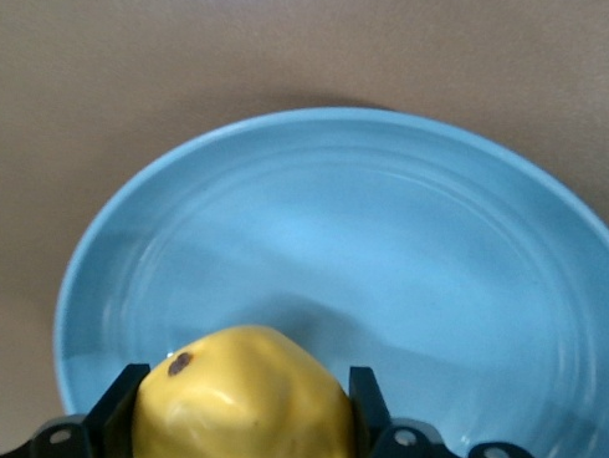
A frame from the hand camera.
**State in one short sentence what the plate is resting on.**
The plate is on a brown surface.

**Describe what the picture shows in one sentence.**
A black gripper has a lumpy, shiny yellow object with a dark spot between its jaws, above a round blue plate on a brown surface.

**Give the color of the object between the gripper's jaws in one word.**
Yellow

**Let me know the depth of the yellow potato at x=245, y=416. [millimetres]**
128 millimetres.

